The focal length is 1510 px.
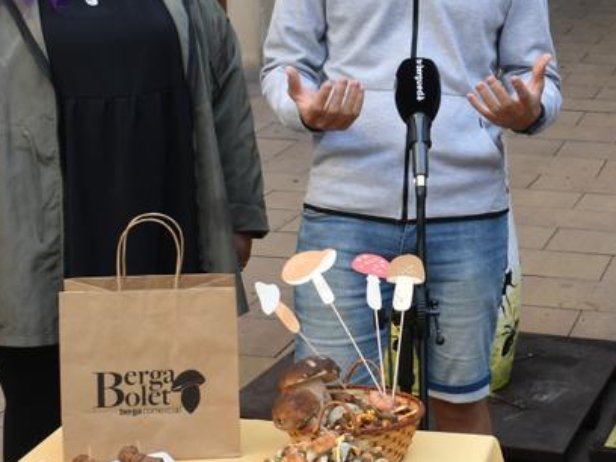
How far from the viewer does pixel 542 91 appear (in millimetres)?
3064

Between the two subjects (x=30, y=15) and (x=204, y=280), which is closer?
(x=204, y=280)

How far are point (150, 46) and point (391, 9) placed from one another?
52 cm

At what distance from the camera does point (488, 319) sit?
10.8 ft

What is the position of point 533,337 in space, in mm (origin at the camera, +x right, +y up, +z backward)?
(789, -375, -5275)

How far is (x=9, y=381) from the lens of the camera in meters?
3.43

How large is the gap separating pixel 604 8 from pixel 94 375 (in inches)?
515

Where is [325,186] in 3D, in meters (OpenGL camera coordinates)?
(0.04, 0.10, -3.24)

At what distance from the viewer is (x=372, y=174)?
3186 millimetres

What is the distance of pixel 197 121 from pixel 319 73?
31 cm

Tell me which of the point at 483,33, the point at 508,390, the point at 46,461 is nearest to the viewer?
the point at 46,461

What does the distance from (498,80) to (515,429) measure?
1.79m

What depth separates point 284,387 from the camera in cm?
270

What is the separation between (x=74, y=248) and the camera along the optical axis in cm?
327

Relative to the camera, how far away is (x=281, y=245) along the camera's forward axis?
739 cm

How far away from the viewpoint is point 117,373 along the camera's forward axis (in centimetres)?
259

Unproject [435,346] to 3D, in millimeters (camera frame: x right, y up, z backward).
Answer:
(274, -249, -3261)

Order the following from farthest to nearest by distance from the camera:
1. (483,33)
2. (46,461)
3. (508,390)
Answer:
1. (508,390)
2. (483,33)
3. (46,461)

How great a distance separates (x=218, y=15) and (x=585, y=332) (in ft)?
9.13

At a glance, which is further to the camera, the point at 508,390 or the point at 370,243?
the point at 508,390

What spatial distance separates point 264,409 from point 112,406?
6.63ft

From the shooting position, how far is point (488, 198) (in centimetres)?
323

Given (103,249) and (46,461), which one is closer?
(46,461)
